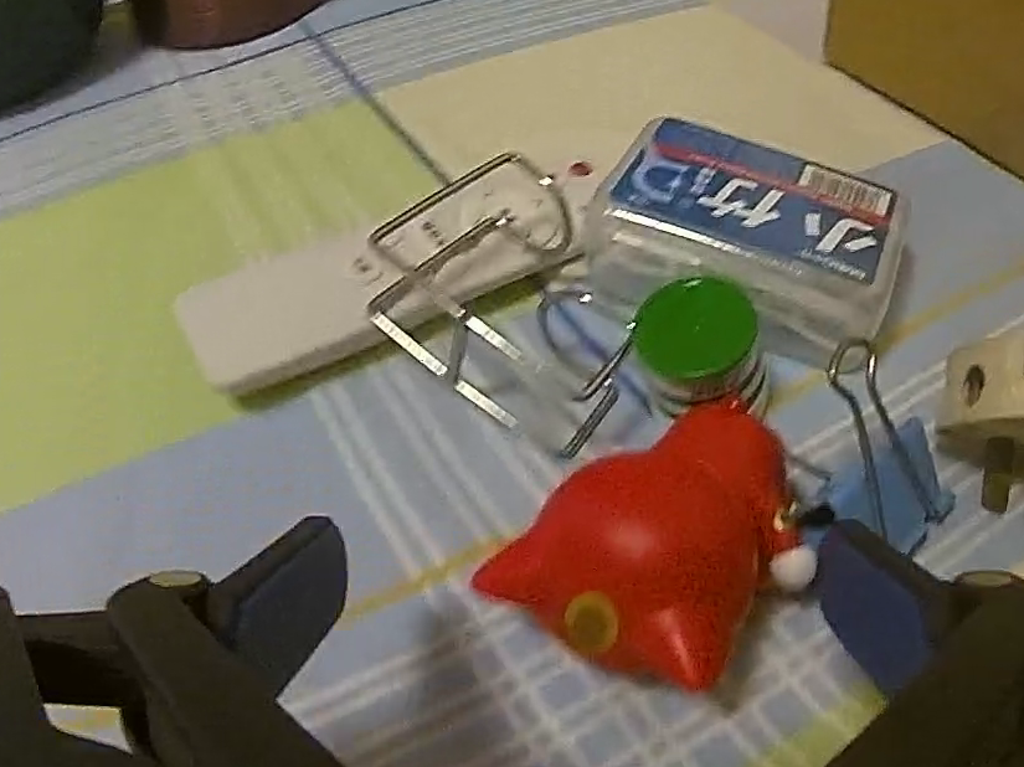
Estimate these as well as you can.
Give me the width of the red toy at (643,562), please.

About 43mm.

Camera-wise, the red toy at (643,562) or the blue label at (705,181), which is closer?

The red toy.

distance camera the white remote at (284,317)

About 243mm.

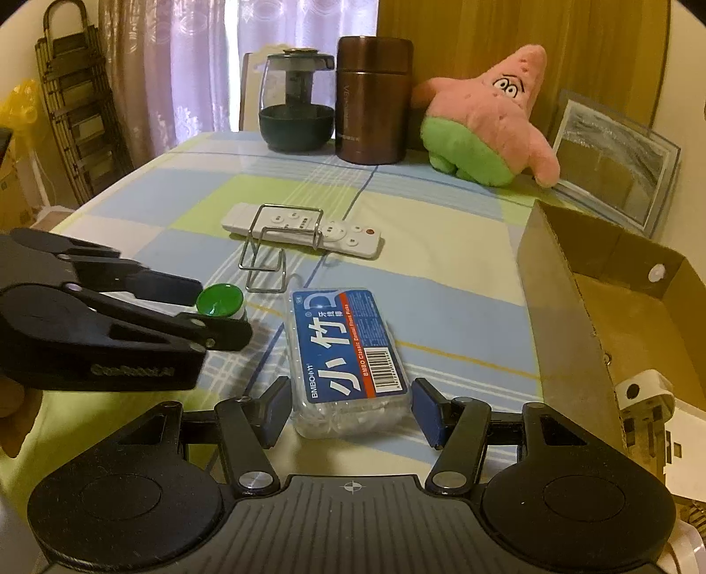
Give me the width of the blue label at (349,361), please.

About 40mm.

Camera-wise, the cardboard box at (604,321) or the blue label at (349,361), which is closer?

The blue label.

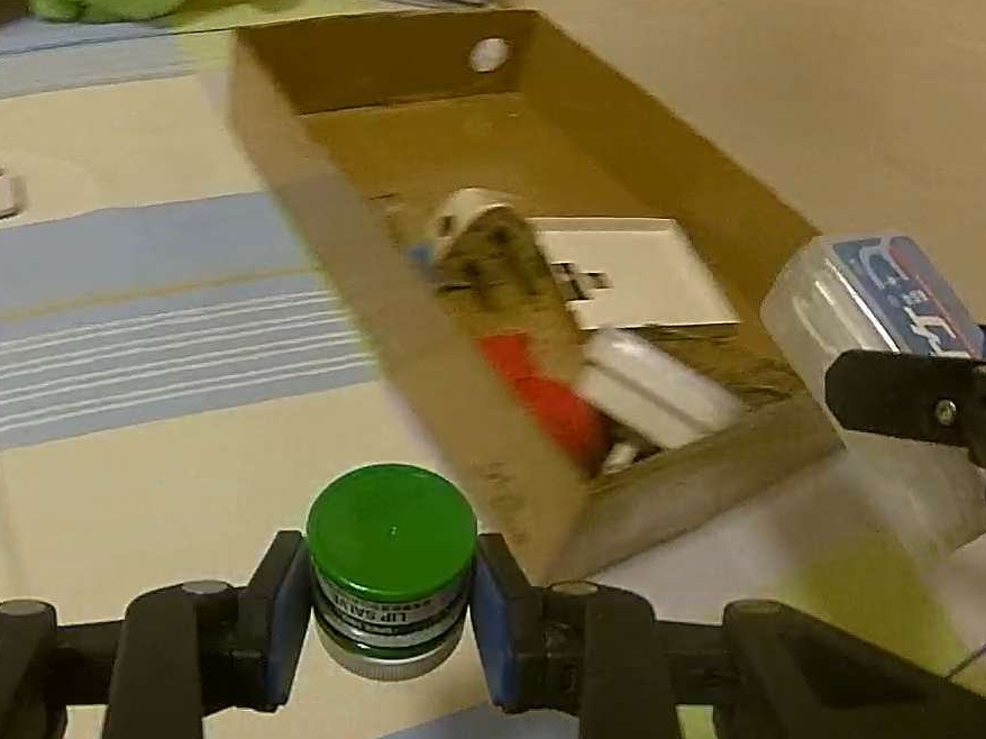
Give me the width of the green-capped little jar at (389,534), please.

About 26mm.

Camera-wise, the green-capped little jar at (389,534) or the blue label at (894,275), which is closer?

The green-capped little jar.

